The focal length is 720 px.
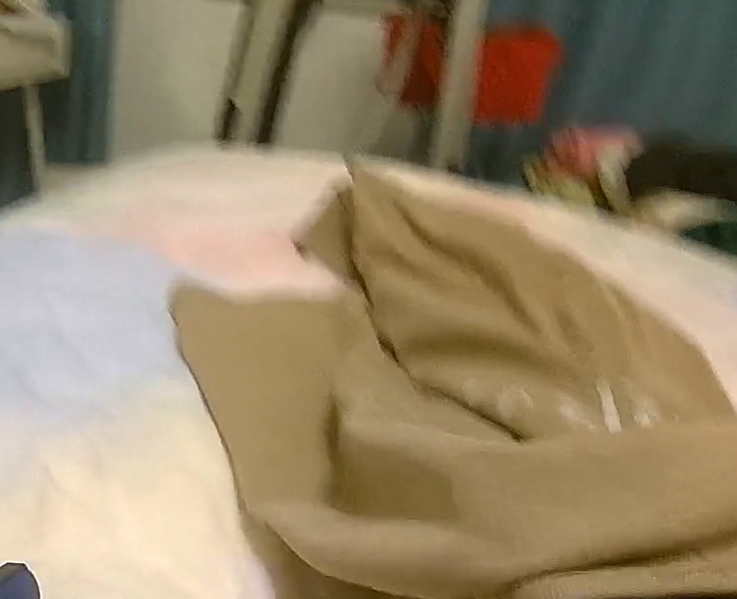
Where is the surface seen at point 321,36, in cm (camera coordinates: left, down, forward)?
(10.5, -68.7, 179.1)

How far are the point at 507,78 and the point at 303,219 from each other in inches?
36.22

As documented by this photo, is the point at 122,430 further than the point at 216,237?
No

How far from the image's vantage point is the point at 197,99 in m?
1.910

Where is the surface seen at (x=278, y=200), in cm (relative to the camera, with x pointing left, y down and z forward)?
(7.5, -8.5, 60.7)

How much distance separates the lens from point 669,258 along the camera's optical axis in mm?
689

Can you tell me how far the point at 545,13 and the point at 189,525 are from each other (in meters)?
1.646

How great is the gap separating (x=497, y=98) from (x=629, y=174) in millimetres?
300

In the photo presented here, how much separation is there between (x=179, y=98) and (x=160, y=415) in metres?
1.763

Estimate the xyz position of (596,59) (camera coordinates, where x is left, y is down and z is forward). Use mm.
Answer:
(-565, -595, 1644)

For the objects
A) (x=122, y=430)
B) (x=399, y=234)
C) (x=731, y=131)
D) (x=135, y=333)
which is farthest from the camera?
(x=731, y=131)

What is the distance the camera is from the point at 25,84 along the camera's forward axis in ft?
5.554

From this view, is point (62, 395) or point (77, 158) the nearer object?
point (62, 395)

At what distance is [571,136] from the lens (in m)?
1.547

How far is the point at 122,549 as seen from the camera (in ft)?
0.787

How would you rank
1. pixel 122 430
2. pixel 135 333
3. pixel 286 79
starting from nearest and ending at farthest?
pixel 122 430 → pixel 135 333 → pixel 286 79

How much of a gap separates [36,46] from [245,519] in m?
1.680

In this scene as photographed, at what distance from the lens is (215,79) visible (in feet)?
6.196

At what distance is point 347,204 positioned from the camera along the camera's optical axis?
1.604 feet

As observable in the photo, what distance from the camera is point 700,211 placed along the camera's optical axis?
1.287 meters

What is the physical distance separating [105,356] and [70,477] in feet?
0.319

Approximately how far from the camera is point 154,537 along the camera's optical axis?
0.817 ft
